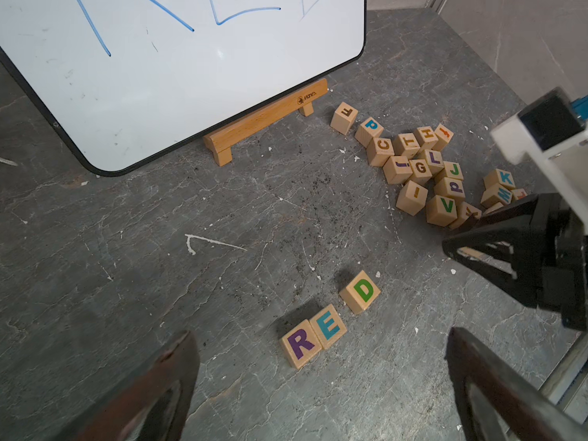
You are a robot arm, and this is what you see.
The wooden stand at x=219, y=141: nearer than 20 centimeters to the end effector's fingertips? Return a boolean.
False
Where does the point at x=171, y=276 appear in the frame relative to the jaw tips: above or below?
Above
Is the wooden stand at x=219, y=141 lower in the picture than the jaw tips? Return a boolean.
False
